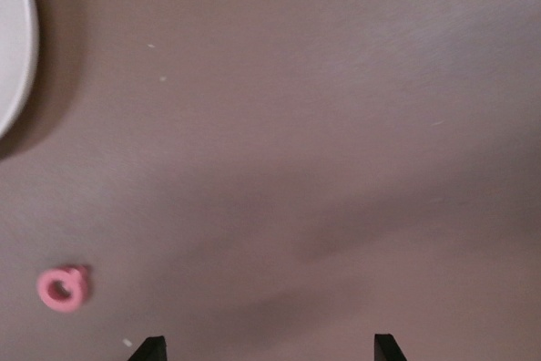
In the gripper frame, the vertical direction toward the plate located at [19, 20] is up.
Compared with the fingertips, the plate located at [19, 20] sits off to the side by 0.149 m left.
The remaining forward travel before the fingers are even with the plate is 0.063 m.
